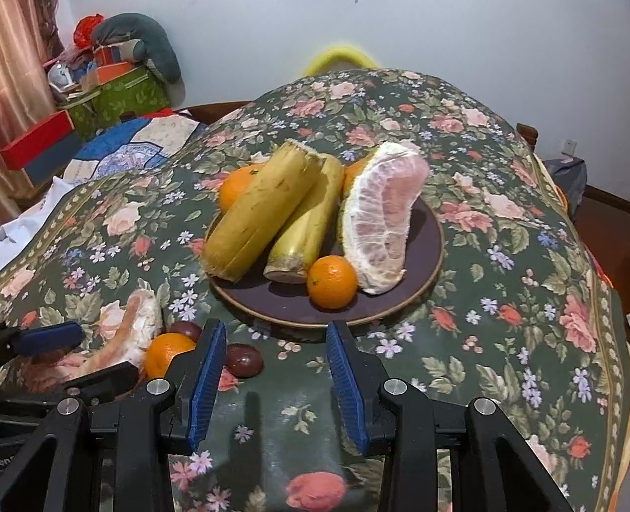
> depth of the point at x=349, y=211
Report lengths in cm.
21.0
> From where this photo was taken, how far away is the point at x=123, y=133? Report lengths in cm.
84.1
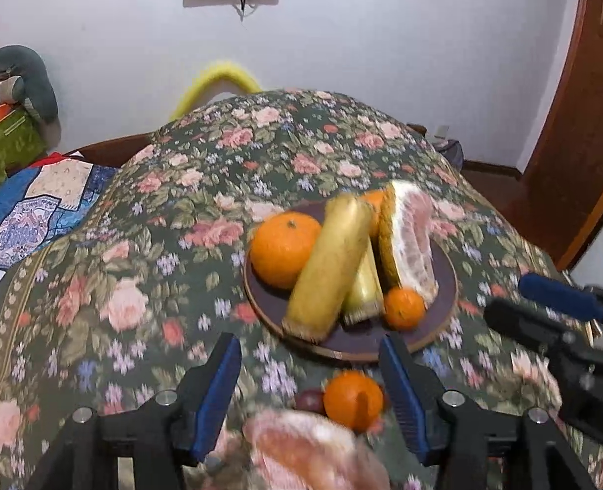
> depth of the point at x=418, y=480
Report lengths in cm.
13.7
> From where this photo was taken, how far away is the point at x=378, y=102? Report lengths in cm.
145.8
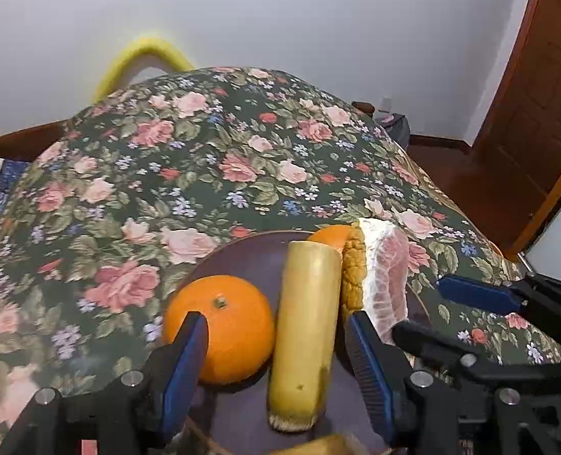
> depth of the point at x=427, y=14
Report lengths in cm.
125.2
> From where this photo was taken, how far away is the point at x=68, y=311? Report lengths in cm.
19.0
